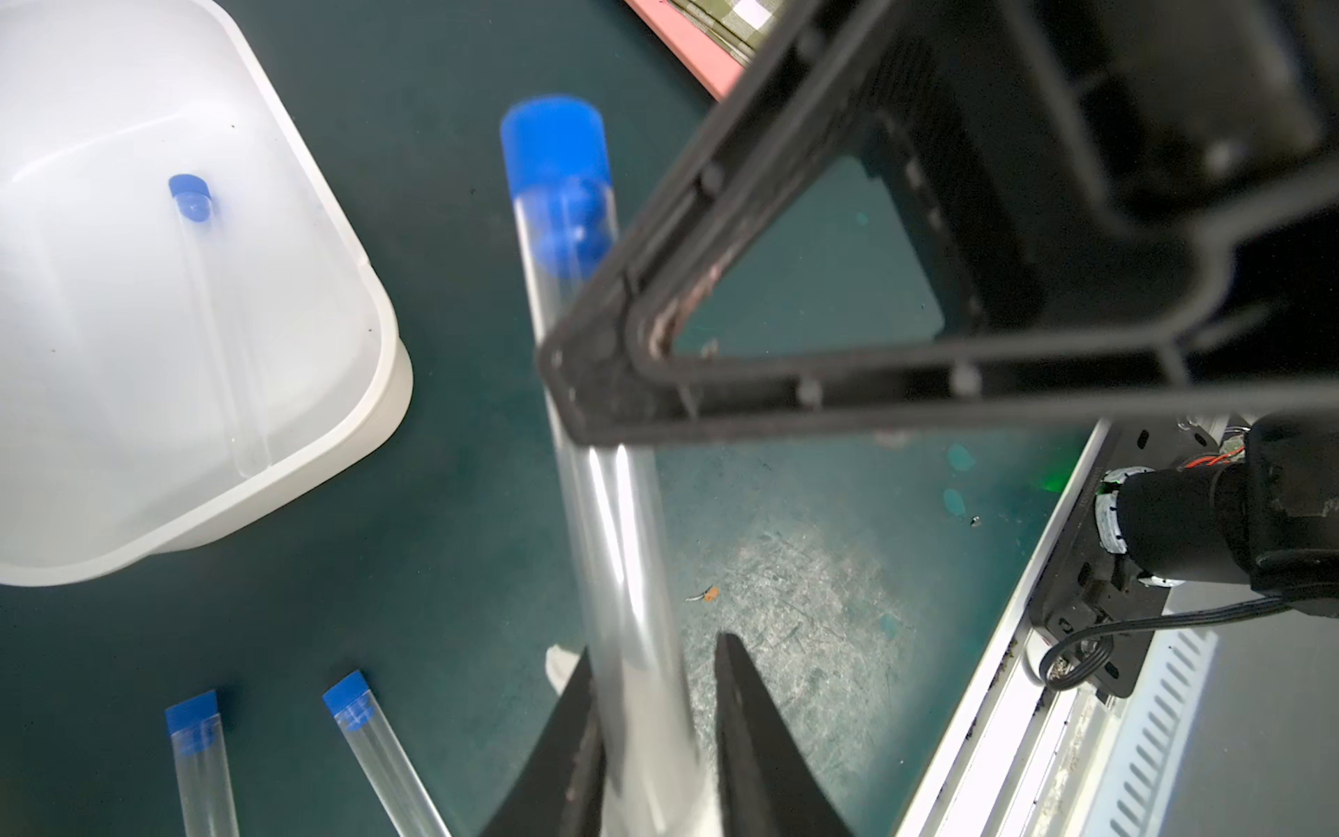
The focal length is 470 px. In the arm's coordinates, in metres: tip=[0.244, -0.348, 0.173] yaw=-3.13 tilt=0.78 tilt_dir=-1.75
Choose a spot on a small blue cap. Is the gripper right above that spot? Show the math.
Small blue cap: pixel (557, 146)
Where the gripper would land: (663, 670)
Error right in the picture: about -0.024 m
Error up in the picture: about 0.071 m
Picture right, in the arm's axes = (cos(yaw), sin(yaw)) = (cos(-3.13), sin(-3.13)) = (-1.000, -0.012)
Picture up, in the arm's axes = (-sin(yaw), cos(yaw)) = (0.012, -1.000)
Move = error right * picture right + error up * picture up = -0.024 * (-1.000, -0.012) + 0.071 * (0.012, -1.000) = (0.025, -0.071) m
New position = tip + move = (0.244, -0.348) + (0.025, -0.071) = (0.269, -0.419) m
Distance to move = sqrt(0.025^2 + (-0.071)^2) = 0.075 m
Lined up (within 0.02 m)? 0.075 >= 0.02, so no
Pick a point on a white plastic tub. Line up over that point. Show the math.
White plastic tub: pixel (372, 305)
Where the gripper would land: (663, 670)
Error right in the picture: about -0.108 m
Error up in the picture: about 0.117 m
Picture right, in the arm's axes = (cos(yaw), sin(yaw)) = (cos(-3.13), sin(-3.13)) = (-1.000, -0.012)
Picture up, in the arm's axes = (-sin(yaw), cos(yaw)) = (0.012, -1.000)
Move = error right * picture right + error up * picture up = -0.108 * (-1.000, -0.012) + 0.117 * (0.012, -1.000) = (0.109, -0.116) m
New position = tip + move = (0.244, -0.348) + (0.109, -0.116) = (0.353, -0.464) m
Distance to move = sqrt(0.109^2 + (-0.116)^2) = 0.159 m
Lined up already (within 0.02 m)? 0.159 >= 0.02, so no
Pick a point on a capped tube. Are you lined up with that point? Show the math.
Capped tube: pixel (218, 326)
Where the gripper would land: (663, 670)
Error right in the picture: about -0.208 m
Error up in the picture: about 0.130 m
Picture right, in the arm's axes = (cos(yaw), sin(yaw)) = (cos(-3.13), sin(-3.13)) = (-1.000, -0.012)
Picture up, in the arm's axes = (-sin(yaw), cos(yaw)) = (0.012, -1.000)
Move = error right * picture right + error up * picture up = -0.208 * (-1.000, -0.012) + 0.130 * (0.012, -1.000) = (0.210, -0.128) m
New position = tip + move = (0.244, -0.348) + (0.210, -0.128) = (0.454, -0.476) m
Distance to move = sqrt(0.210^2 + (-0.128)^2) = 0.246 m
Lined up (within 0.02 m)? 0.246 >= 0.02, so no
